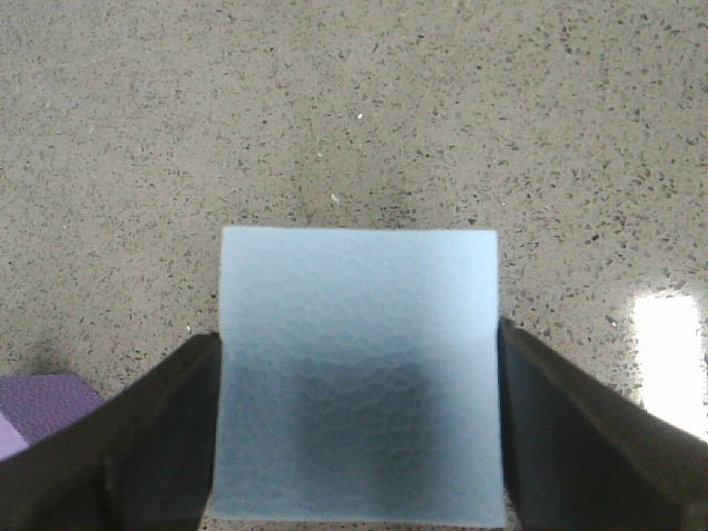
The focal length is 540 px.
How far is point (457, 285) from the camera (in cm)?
11.1
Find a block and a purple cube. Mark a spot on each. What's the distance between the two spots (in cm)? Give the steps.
Block: pixel (360, 404), depth ≈ 10.9 cm
Purple cube: pixel (38, 404), depth ≈ 23.3 cm
Gap in the image plane ≈ 14.1 cm
Depth gap = 23.3 - 10.9 = 12.4 cm
Total distance = sqrt(gap in the image plane^2 + depth gap^2) = sqrt(14.1^2 + 12.4^2) = 18.8 cm
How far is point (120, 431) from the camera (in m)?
0.075
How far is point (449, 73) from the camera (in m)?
0.261
